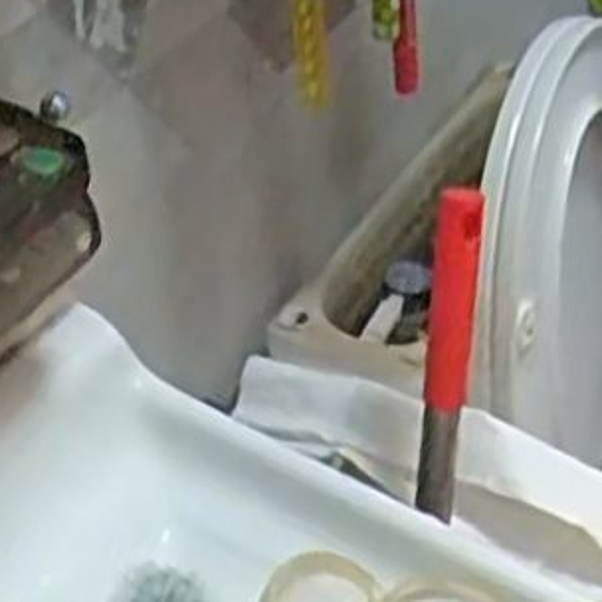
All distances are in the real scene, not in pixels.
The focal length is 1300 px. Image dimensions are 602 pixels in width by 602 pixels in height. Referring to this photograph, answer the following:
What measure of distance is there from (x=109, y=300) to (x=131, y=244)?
3.6cm

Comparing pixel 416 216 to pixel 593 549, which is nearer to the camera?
pixel 593 549

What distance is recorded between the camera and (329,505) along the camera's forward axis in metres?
0.716

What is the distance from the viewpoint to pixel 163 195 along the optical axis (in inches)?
31.56

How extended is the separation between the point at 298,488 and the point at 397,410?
0.569 feet

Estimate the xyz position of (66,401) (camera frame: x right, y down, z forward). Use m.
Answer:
(-0.136, 0.058, 0.752)

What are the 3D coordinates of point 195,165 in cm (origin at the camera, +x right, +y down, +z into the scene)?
(-6.8, -8.7, 82.8)

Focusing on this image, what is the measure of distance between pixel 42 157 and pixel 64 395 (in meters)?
0.187

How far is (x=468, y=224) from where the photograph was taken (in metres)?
0.752

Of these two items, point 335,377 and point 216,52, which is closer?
point 216,52

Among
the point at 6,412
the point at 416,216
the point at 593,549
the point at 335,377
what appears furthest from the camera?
the point at 416,216

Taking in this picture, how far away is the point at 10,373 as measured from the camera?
0.739 m

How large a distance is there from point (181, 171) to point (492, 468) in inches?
10.43

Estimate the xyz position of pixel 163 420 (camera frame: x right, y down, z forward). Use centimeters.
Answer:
(-8.0, 6.9, 76.0)

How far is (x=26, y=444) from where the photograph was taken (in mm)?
737

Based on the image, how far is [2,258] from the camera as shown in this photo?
23.90 inches

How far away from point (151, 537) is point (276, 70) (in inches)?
12.41

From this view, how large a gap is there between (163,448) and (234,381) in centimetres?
20.0

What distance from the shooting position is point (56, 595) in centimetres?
71.6

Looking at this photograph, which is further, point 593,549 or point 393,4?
point 593,549

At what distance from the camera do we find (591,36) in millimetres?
947

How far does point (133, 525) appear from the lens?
744 millimetres

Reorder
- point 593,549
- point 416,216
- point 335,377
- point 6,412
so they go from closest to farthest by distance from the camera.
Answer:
point 6,412 → point 593,549 → point 335,377 → point 416,216
